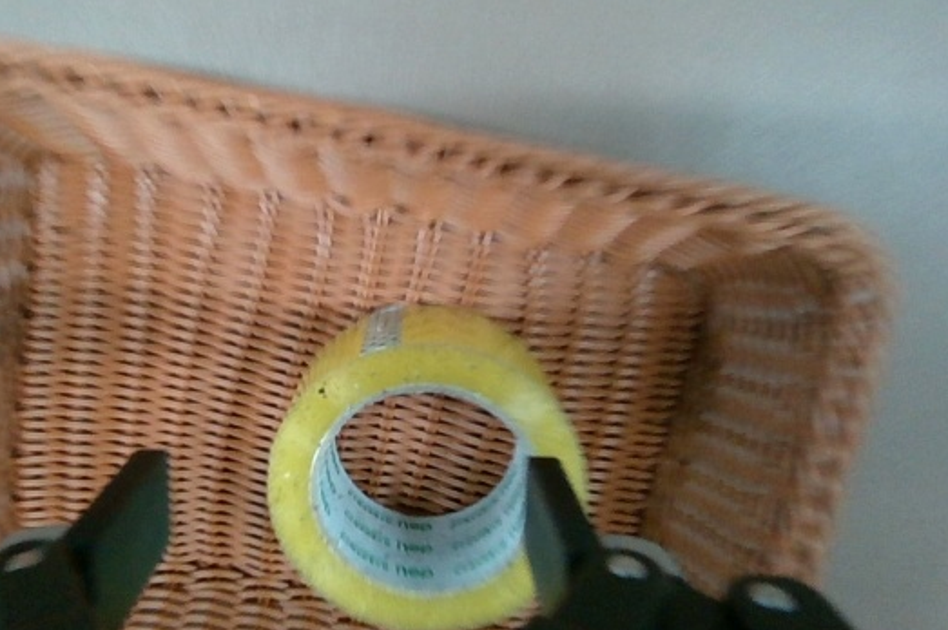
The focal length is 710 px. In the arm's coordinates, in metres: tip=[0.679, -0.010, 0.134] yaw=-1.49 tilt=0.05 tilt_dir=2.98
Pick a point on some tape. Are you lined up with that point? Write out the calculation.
Tape: pixel (430, 344)
Spot straight below the gripper: (364, 390)
Offset right in the picture ~ 0.023 m
Offset up in the picture ~ 0.014 m
Picture right, in the arm's axes = (cos(yaw), sin(yaw)) = (cos(-1.49), sin(-1.49)) = (0.081, -0.997)
Picture up, in the arm's axes = (-sin(yaw), cos(yaw)) = (0.997, 0.081)
Move = offset right * picture right + offset up * picture up = 0.023 * (0.081, -0.997) + 0.014 * (0.997, 0.081) = (0.016, -0.022) m
New position = tip + move = (0.679, -0.010) + (0.016, -0.022) = (0.695, -0.032) m
Length of the move = sqrt(0.016**2 + (-0.022)**2) = 0.027 m
Lined up (within 0.02 m)? 0.027 >= 0.02, so no
